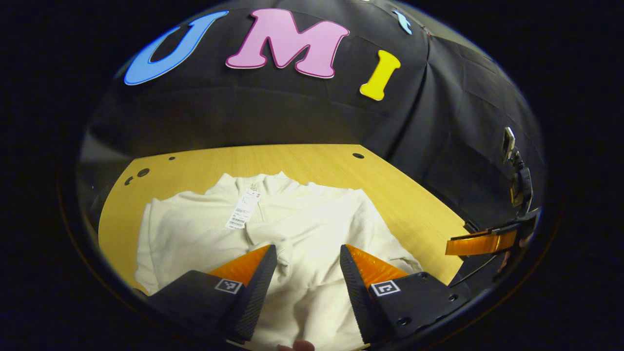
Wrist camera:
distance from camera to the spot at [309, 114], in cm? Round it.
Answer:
53 centimeters.
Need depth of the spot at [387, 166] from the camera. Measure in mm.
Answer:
607 millimeters.
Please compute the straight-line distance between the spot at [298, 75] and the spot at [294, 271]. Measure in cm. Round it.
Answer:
56 centimeters.
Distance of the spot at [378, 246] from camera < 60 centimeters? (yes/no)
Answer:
Yes.
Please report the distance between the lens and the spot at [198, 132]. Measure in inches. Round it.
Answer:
16 inches.
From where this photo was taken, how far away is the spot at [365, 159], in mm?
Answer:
625 millimeters.
